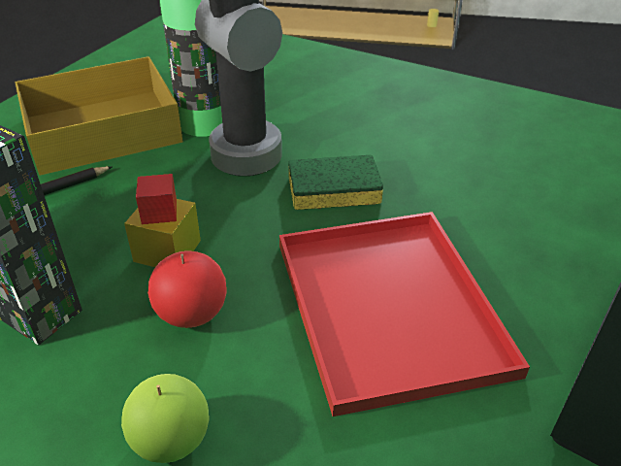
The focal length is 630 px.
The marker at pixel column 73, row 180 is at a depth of 758 mm.
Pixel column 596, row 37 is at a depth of 2594 mm.
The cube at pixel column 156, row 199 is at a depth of 610 mm.
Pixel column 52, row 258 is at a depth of 552 mm.
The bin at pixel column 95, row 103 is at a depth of 917 mm.
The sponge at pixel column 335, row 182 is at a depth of 733 mm.
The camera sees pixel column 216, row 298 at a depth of 570 mm.
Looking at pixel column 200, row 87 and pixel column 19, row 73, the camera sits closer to pixel column 200, row 87.
